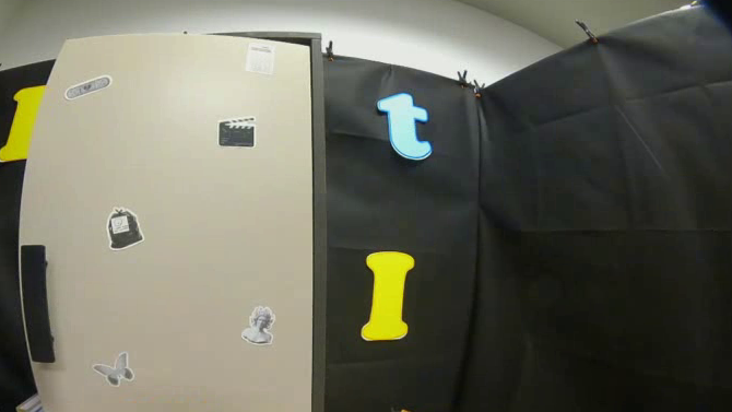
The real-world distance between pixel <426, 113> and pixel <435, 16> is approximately 68.3 cm.
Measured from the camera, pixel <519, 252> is 95.1 cm away.
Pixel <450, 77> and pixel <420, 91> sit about 21.2 cm from each other.
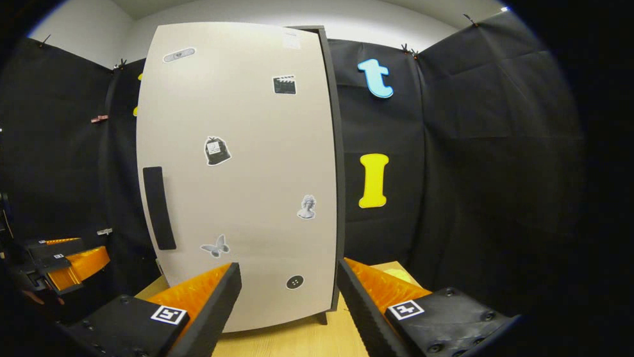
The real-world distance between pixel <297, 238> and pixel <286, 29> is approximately 46.3 cm.
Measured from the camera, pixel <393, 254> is 107.1 cm away.
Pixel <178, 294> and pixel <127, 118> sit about 86.3 cm from each other.
